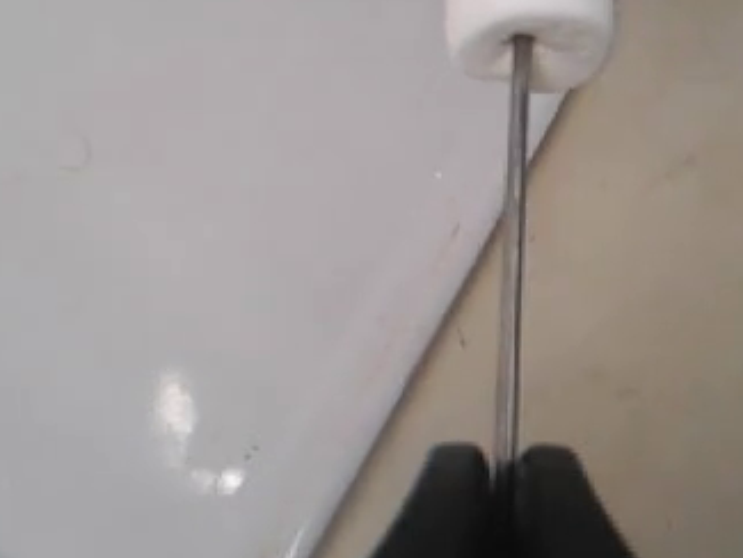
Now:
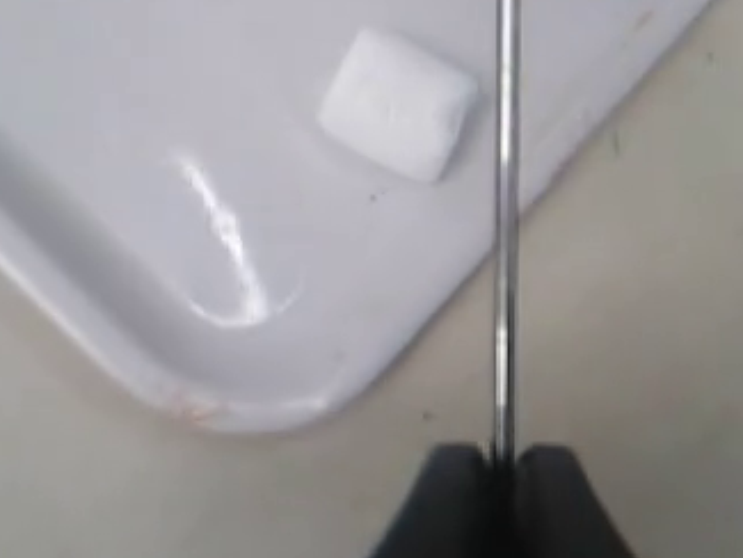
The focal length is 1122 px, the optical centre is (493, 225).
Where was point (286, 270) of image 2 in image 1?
[178, 547]
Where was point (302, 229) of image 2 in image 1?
[186, 507]
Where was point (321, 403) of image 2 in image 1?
out of view
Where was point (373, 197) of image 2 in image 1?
[244, 459]
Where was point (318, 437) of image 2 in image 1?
out of view
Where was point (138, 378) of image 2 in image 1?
out of view
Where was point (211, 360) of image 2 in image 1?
out of view
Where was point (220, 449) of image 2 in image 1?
out of view
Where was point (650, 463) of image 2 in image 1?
out of view
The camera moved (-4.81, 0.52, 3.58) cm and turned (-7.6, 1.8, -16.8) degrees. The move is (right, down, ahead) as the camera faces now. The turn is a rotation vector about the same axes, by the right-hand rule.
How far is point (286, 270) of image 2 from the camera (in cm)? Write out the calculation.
Same point in image 1: (178, 547)
Lens distortion: small
Corrected for the turn = (178, 547) rotated by (7.6, -1.8, 16.8) degrees = (90, 288)
Disparity in x = 90 - 286 = -196 px
Pixels from centre = 90 - 493 = -403 px
Depth = (focal length * move right - pixels from centre * move ahead) / disparity = (1122 * (-4.81) - (-403) * 3.58) / (-196) = (-5396.82 - (-1442.74)) / (-196) = -3954.08 / (-196) = 20.2 cm
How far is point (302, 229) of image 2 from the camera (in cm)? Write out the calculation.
Same point in image 1: (186, 507)
Lens distortion: small
Corrected for the turn = (186, 507) rotated by (7.6, -1.8, 16.8) degrees = (108, 253)
Disparity in x = 108 - 302 = -194 px
Pixels from centre = 108 - 493 = -385 px
Depth = (focal length * move right - pixels from centre * move ahead) / disparity = (1122 * (-4.81) - (-385) * 3.58) / (-194) = (-5396.82 - (-1378.3)) / (-194) = -4018.52 / (-194) = 20.7 cm
